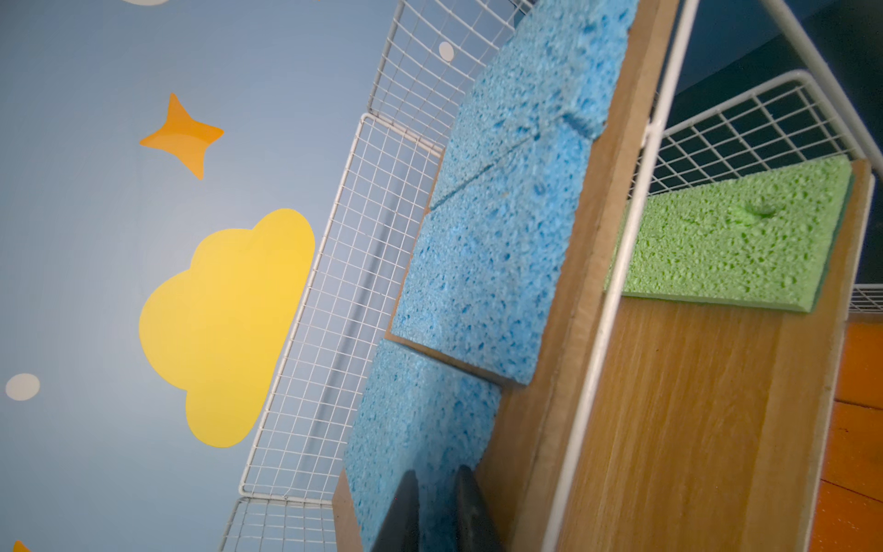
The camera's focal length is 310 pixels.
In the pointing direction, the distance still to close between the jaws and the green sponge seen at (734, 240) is 0.11m.
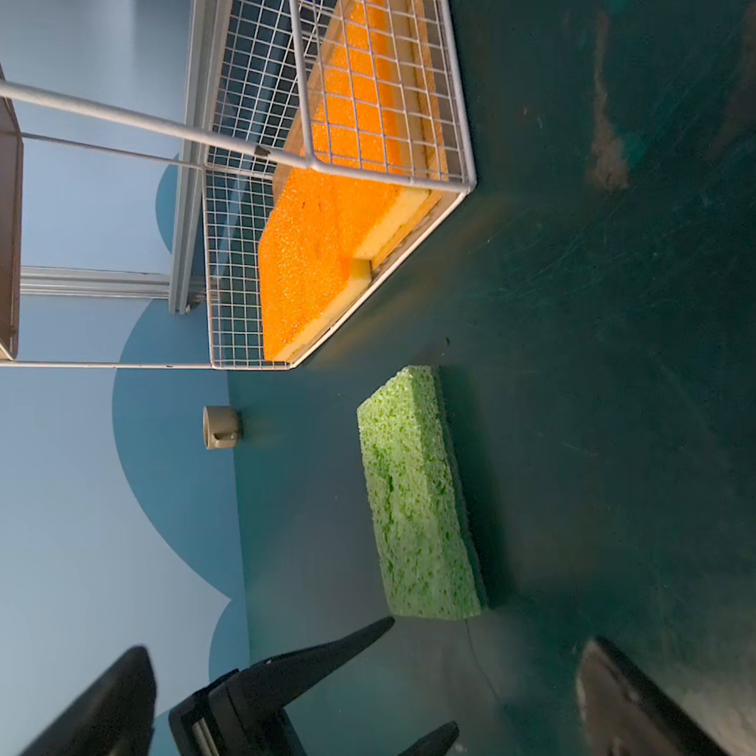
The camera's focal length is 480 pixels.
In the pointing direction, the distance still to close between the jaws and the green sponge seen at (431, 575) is 0.11m.
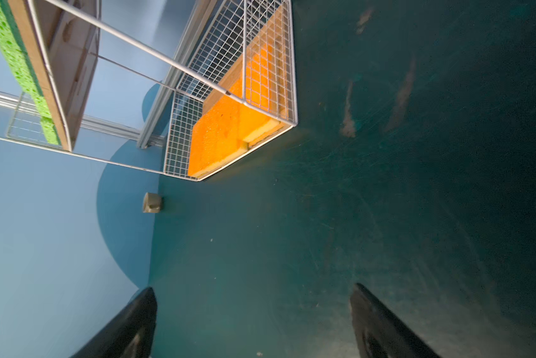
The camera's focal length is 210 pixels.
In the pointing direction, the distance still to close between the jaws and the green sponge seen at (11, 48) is 0.14m.
